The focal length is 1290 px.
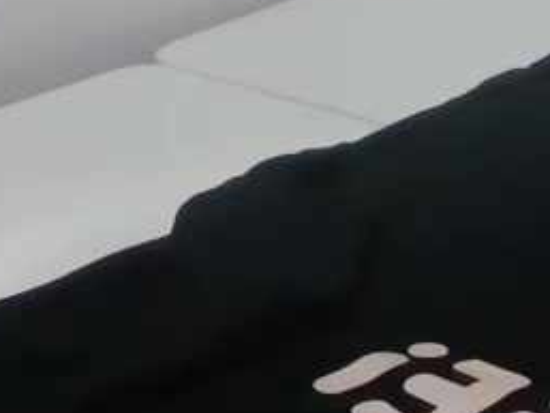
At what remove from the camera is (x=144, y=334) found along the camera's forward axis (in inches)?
19.38

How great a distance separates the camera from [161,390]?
45.6 centimetres

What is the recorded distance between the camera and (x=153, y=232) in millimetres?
607

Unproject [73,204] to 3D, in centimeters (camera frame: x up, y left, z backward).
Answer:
(0.1, 10.2, -65.5)

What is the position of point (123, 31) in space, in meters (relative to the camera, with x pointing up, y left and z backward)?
(0.125, 0.108, -0.923)

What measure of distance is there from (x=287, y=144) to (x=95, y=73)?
0.28 m

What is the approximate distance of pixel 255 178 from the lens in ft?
2.02

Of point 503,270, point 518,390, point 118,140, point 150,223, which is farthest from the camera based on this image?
point 118,140

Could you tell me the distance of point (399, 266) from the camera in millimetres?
516

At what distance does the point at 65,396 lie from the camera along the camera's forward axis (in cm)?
46.1

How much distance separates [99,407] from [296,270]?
0.360ft

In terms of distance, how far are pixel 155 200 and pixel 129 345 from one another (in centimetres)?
16.4

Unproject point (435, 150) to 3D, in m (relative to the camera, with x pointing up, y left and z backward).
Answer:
(0.027, -0.077, -0.624)

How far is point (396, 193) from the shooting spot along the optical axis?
0.58m

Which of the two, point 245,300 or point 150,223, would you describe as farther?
point 150,223

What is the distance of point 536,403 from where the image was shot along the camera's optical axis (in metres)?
0.41

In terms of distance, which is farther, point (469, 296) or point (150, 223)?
point (150, 223)

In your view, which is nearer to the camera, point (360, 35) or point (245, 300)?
point (245, 300)

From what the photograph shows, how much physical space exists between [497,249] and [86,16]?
47.1 centimetres

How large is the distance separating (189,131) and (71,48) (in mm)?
211

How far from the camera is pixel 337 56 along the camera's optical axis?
81.1cm

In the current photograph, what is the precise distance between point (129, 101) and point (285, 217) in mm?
257

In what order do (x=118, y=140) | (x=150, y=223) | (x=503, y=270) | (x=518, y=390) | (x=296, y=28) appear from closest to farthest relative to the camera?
(x=518, y=390) < (x=503, y=270) < (x=150, y=223) < (x=118, y=140) < (x=296, y=28)
